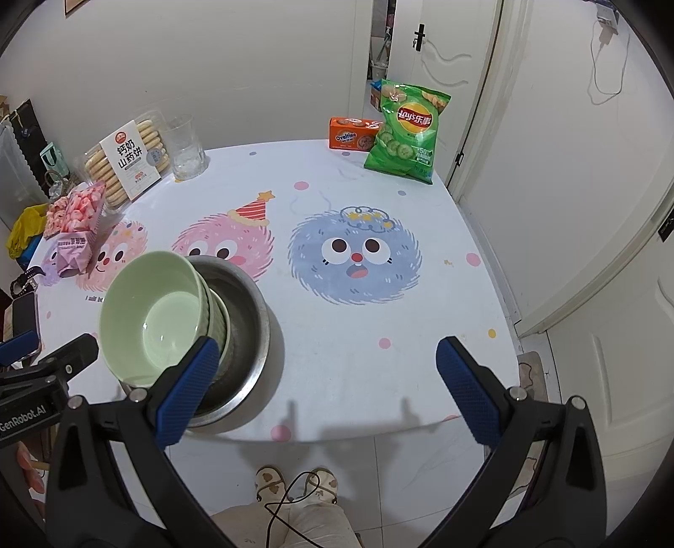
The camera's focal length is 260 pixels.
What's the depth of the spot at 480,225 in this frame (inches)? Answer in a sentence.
From the lens, the spot at 480,225 is about 51.0 in away.
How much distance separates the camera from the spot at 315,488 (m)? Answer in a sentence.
The camera sees the spot at 315,488 at a depth of 0.619 m.
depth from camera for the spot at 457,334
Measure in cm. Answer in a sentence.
In camera coordinates, the spot at 457,334 has a depth of 28.1 cm.
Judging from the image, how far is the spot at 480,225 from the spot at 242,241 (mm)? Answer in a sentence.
The direct distance between the spot at 480,225 and the spot at 242,241 works out to 1392 mm.
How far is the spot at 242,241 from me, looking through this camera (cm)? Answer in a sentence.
The range from the camera to the spot at 242,241 is 35.4 cm.
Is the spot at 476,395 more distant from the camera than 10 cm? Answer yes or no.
No
